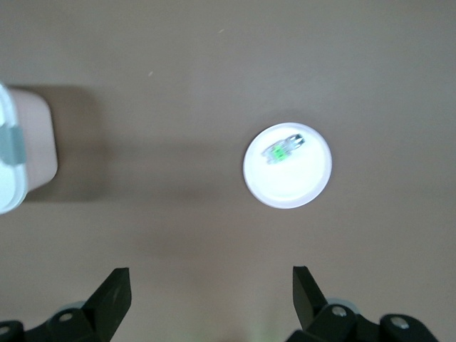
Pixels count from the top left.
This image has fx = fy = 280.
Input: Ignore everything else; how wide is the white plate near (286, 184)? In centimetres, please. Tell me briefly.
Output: Measured across, the white plate near (286, 184) comes to 18.7 centimetres.
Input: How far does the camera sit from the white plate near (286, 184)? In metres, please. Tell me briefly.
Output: Looking through the camera, the white plate near (286, 184) is about 0.609 metres away.
